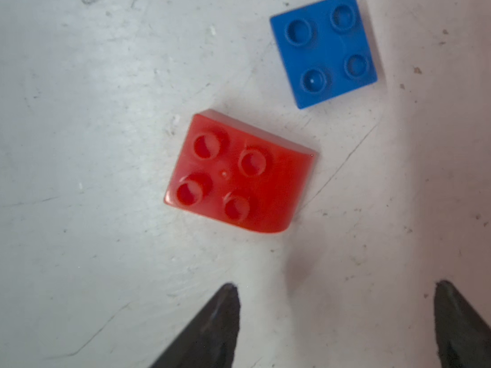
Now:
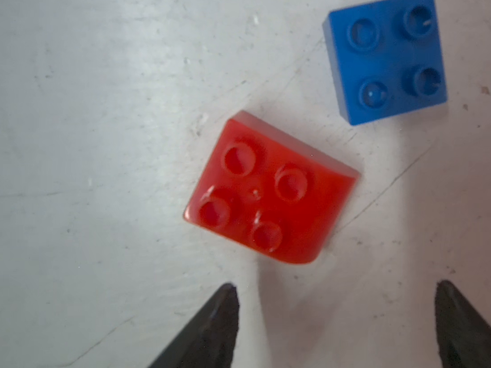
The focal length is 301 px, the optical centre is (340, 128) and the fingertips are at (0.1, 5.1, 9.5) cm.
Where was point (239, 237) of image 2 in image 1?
[213, 214]
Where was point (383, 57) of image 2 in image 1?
[318, 49]
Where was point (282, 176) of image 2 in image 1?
[244, 156]
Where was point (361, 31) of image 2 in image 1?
[298, 30]
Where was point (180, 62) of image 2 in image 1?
[151, 73]
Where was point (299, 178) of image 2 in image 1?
[258, 156]
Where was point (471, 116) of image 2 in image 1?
[408, 94]
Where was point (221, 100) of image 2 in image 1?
[189, 102]
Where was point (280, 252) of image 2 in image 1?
[250, 222]
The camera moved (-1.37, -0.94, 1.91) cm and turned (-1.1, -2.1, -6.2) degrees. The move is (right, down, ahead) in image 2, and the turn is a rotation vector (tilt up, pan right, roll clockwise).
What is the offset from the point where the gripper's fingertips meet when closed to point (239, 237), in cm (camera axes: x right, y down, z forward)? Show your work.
Same point in image 1: (213, 214)
Lens distortion: small
Corrected for the turn = (213, 214) rotated by (1.1, 2.1, 6.2) degrees = (218, 193)
Shift in y = 193 - 237 = -44 px
Pixels from centre = 193 - 128 = 65 px
Depth = (focal length × move down - pixels from centre × move ahead) / shift = (301 × (-0.94) - 65 × 1.91) / (-44) = (-282.94 - 124.15) / (-44) = -407.09 / (-44) = 9.3 cm
Right of the camera ≈ -3.1 cm
Down from the camera ≈ 3.1 cm
Offset = (right, down, depth) - fingertips = (-3.1, 3.1, 9.3) - (0.1, 5.1, 9.5) = (-3.2, -2.0, -0.2) cm
Would closing now pinch that exact spot? no
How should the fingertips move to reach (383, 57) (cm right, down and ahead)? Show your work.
Same point in image 1: (318, 49)
Lens distortion: small
Corrected for the turn = (318, 49) rotated by (1.1, 2.1, 6.2) degrees = (338, 42)
Shift in x = 338 - 383 = -45 px
Pixels from centre = 338 - 340 = -2 px
Depth = (focal length × move right - pixels from centre × move ahead) / shift = (301 × (-1.37) - (-2) × 1.91) / (-45) = (-412.37 - (-3.82)) / (-45) = -408.55 / (-45) = 9.1 cm
Right of the camera = (x - centre x) × depth / focal length = (383 - 340) × 9.1 / 301 = 1.3 cm
Down from the camera = (y - centre y) × depth / focal length = (57 - 128) × 9.1 / 301 = -2.1 cm
Offset = (right, down, depth) - fingertips = (1.3, -2.1, 9.1) - (0.1, 5.1, 9.5) = (1.2, -7.2, -0.4) cm
Would closing now pinch that exact spot? no
